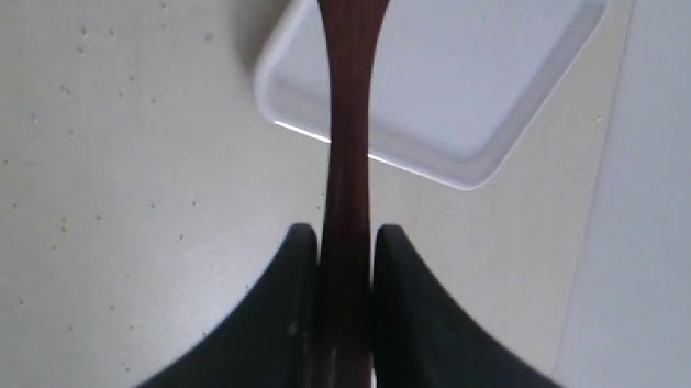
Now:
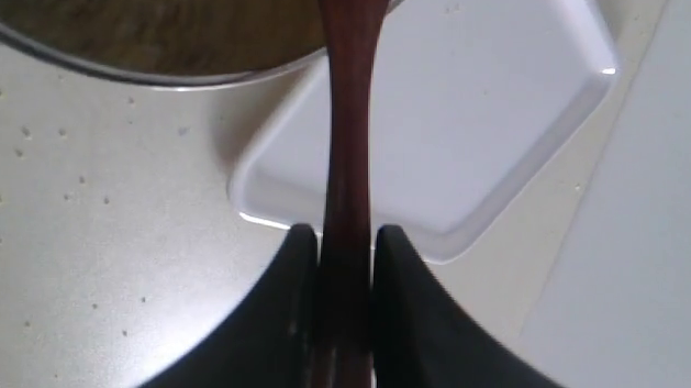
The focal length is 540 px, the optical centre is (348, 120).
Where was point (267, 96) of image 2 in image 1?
[277, 4]
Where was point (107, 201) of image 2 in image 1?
[154, 101]
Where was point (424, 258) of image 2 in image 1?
[450, 184]
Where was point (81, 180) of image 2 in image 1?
[131, 79]
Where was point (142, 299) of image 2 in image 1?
[193, 205]
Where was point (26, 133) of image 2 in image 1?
[84, 32]
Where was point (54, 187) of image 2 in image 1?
[110, 84]
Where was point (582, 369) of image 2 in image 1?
[636, 312]
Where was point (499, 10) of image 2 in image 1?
out of view
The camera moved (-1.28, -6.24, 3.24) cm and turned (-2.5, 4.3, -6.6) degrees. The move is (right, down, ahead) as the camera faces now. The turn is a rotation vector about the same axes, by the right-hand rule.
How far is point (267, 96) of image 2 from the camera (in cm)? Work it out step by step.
In image 1: (277, 4)
Lens distortion: small
Without the rotation = (277, 4) rotated by (2.5, -4.3, 6.6) degrees = (250, -32)
Parallax in y = -32 - 96 = -128 px
Pixels from centre = -32 - 120 = -152 px
Depth = (focal length · move down - pixels from centre · move ahead) / parallax = (540 · (-6.24) - (-152) · 3.24) / (-128) = (-3369.6 - (-492.48)) / (-128) = -2877.12 / (-128) = 22.5 cm
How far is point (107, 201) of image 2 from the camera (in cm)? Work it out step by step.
In image 1: (154, 101)
Lens distortion: small
Without the rotation = (154, 101) rotated by (2.5, -4.3, 6.6) degrees = (111, 51)
Parallax in y = 51 - 201 = -150 px
Pixels from centre = 51 - 120 = -69 px
Depth = (focal length · move down - pixels from centre · move ahead) / parallax = (540 · (-6.24) - (-69) · 3.24) / (-150) = (-3369.6 - (-223.56)) / (-150) = -3146.04 / (-150) = 21.0 cm
